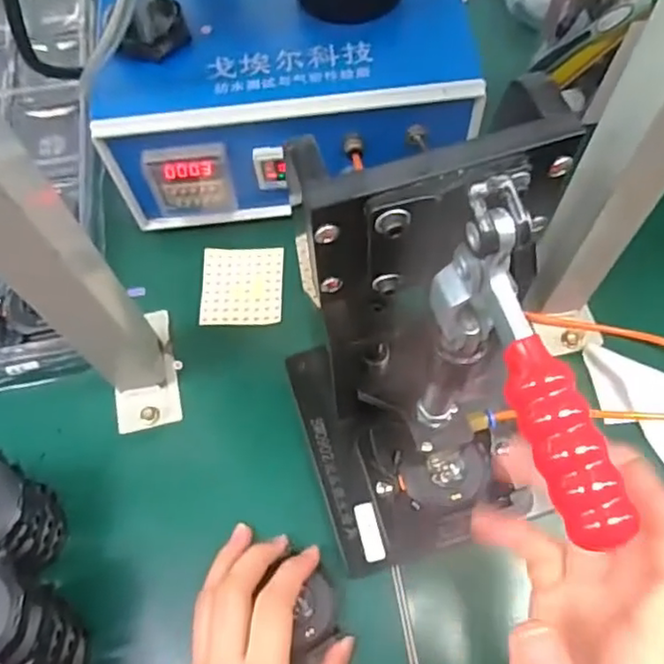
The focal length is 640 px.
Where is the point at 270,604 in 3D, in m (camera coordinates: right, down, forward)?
(-0.030, 0.135, 0.314)

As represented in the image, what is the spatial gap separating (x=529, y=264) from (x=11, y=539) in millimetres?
279

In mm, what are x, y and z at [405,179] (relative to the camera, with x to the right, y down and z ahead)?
(24, -49, 203)

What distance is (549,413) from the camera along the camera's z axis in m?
0.179

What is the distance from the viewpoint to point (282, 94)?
0.370m

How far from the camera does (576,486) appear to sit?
0.173m

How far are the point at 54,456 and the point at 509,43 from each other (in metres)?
0.468

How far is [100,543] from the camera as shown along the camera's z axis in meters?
0.377

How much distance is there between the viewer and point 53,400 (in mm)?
407

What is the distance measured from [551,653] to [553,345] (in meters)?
0.238

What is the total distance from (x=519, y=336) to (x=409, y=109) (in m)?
0.235

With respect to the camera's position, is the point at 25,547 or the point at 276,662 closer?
the point at 276,662

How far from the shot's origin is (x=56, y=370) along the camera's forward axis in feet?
1.325

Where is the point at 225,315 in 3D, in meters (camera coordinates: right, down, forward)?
(-0.072, -0.011, 0.431)

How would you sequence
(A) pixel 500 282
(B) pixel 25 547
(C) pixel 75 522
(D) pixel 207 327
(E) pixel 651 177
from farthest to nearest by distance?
(D) pixel 207 327
(C) pixel 75 522
(B) pixel 25 547
(E) pixel 651 177
(A) pixel 500 282

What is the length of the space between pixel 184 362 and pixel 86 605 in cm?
15.3

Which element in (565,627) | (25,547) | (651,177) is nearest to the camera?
(565,627)

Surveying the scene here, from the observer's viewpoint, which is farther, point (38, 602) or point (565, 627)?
point (38, 602)

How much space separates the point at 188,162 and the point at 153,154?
0.021 meters

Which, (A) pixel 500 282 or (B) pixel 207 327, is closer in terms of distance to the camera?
(A) pixel 500 282

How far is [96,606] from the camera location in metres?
0.365

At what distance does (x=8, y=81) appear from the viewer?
19.43 inches

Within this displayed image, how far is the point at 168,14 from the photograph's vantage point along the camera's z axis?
38.1cm
